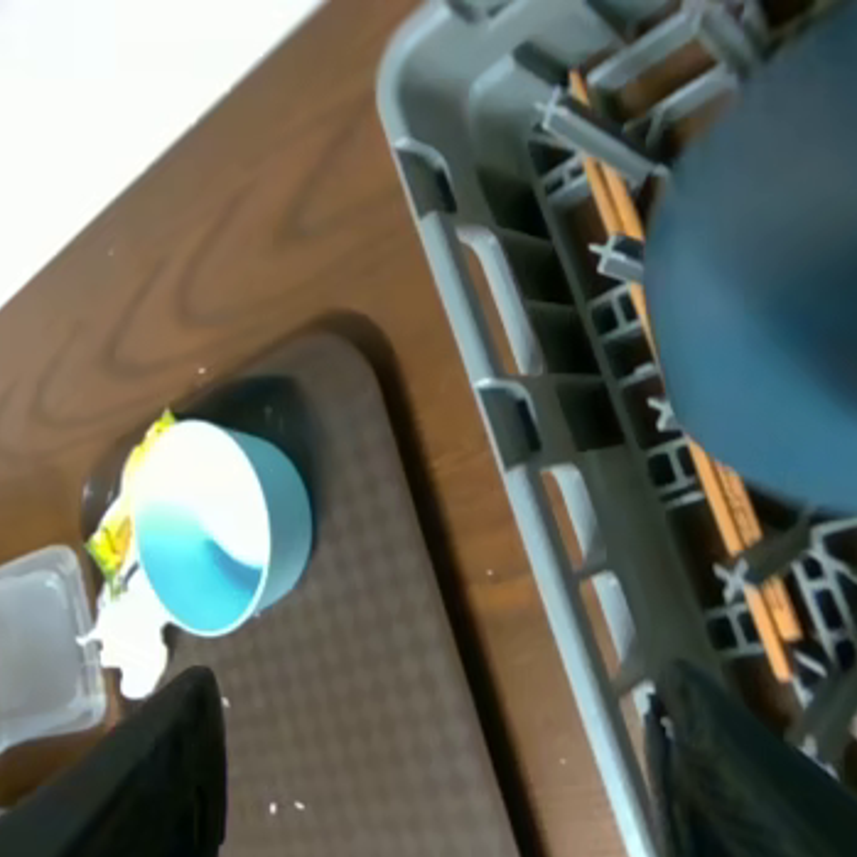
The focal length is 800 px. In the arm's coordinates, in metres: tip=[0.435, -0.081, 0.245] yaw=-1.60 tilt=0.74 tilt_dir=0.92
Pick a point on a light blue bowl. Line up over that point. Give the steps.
Light blue bowl: pixel (219, 499)
Spot straight below the gripper: (815, 526)
Error right in the picture ≈ -0.335 m
Error up in the picture ≈ -0.014 m (measured parallel to the ground, though from here the point appears above the landing spot)
Picture right, in the arm's axes = (cos(yaw), sin(yaw)) = (cos(-1.60), sin(-1.60)) = (-0.029, -1.000)
Picture up, in the arm's axes = (-sin(yaw), cos(yaw)) = (1.000, -0.029)
Move = error right · picture right + error up · picture up = -0.335 · (-0.029, -1.000) + (-0.014) · (1.000, -0.029) = (-0.004, 0.335) m
Goal = tip + move = (0.435, -0.081) + (-0.004, 0.335) = (0.431, 0.254) m
Distance to move = √((-0.004)² + 0.335²) = 0.335 m
Lined up to begin with (within 0.02 m)? 0.335 ≥ 0.02, so no
